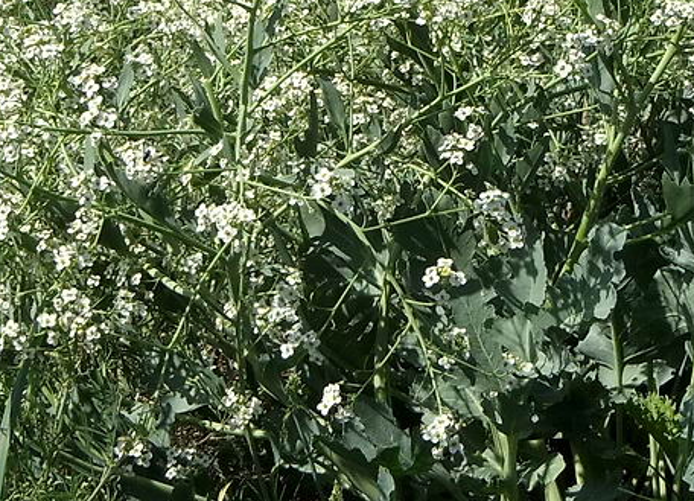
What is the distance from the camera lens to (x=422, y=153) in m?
2.02

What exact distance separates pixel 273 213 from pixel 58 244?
290mm

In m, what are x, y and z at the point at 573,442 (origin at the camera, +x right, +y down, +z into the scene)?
(0.32, 0.27, 2.01)

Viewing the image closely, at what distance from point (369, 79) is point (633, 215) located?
45cm

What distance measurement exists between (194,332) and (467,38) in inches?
22.5

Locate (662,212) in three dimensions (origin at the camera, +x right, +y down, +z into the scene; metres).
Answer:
(0.46, -0.05, 2.03)

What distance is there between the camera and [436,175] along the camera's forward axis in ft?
6.11

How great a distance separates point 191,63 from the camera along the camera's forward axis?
6.69 feet

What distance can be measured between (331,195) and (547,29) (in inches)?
15.5

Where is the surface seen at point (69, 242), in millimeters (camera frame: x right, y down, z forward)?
(-367, -12, 1902)

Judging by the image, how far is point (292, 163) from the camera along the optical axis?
1.85m

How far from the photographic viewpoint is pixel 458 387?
1.86 m

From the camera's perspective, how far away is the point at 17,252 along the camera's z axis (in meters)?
1.94

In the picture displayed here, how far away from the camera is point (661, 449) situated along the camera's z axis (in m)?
1.96

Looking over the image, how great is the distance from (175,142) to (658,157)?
0.71m

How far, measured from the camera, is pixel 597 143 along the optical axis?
2003mm

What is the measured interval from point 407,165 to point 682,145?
52 cm

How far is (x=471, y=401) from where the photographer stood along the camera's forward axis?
1.83 meters
